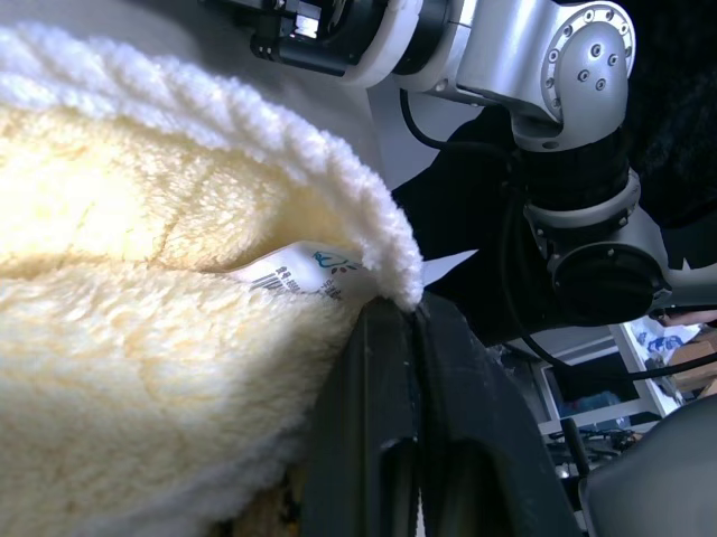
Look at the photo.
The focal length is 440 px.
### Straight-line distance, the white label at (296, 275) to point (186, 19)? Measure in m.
~0.159 m

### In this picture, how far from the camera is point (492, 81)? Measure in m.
~0.198 m

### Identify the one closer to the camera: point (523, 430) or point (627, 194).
Point (523, 430)

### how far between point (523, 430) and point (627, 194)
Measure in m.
~0.233 m

